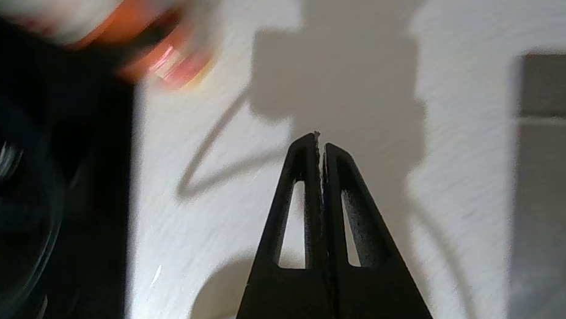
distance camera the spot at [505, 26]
12.5 in

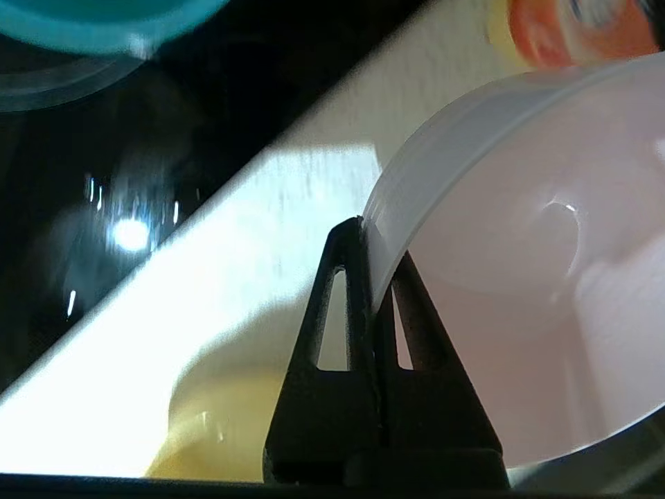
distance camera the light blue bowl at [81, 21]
6.8 in

